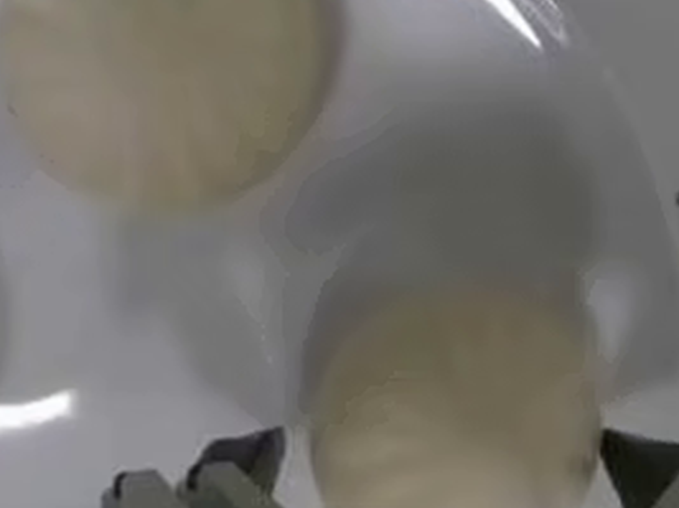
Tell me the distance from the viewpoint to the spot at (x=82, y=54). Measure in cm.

About 19.4 centimeters from the camera.

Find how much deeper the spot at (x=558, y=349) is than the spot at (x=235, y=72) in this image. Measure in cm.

The spot at (x=558, y=349) sits 4.0 centimeters further back.

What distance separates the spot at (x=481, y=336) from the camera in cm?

The spot at (x=481, y=336) sits about 23.4 centimeters away.

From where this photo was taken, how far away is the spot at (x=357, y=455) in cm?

It's roughly 23.2 centimeters from the lens.

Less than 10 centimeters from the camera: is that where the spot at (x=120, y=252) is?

nope

